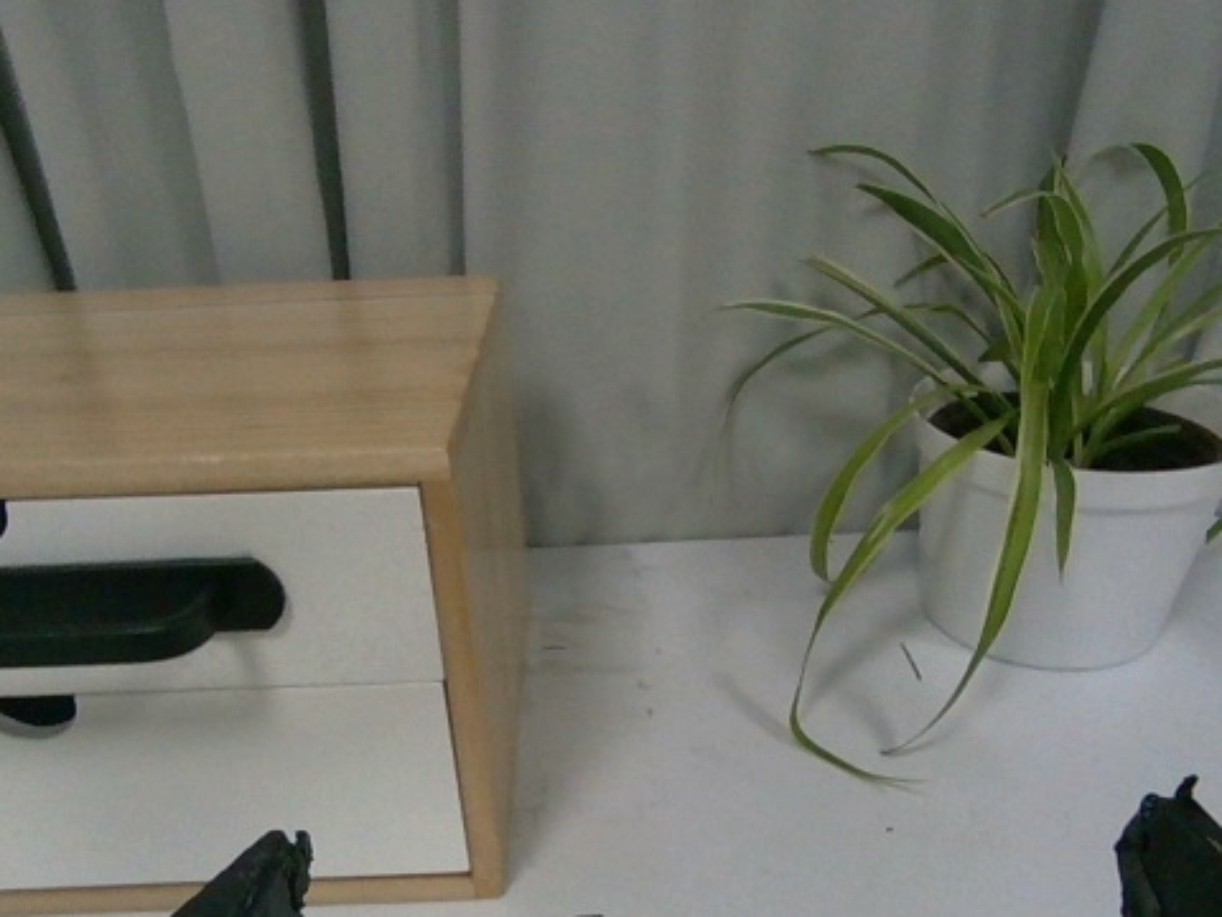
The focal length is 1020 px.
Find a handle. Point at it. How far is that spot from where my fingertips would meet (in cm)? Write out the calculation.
Where the fingertips would meet: pixel (671, 836), depth ≈ 10.0 cm
Handle: pixel (19, 617), depth ≈ 34.5 cm
Ahead = object depth - fingertip depth = 34.5 - 10.0 = 24.5 cm
Right of the fingertips ≈ -20.4 cm
Down from the fingertips ≈ -1.9 cm
Distance = √(ahead² + right² + down²) = √(24.5² + (-20.4)² + (-1.9)²) = 31.9 cm
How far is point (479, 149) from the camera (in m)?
0.563
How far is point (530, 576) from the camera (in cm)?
70.1
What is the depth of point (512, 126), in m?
0.562
